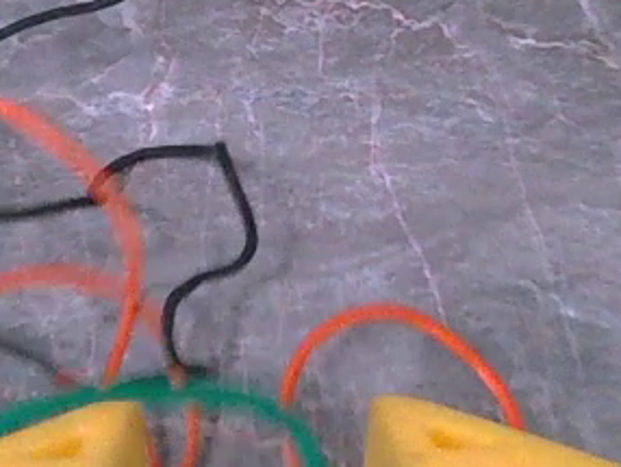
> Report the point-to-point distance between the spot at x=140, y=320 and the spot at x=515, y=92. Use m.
0.069 meters.
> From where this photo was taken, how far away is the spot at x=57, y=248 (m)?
0.143 meters.
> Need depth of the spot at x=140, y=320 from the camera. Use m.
0.138 meters.
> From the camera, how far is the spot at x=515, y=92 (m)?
0.130 meters.
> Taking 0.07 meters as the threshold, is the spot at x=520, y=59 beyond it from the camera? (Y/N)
Y.
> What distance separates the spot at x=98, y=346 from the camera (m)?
0.139 meters.
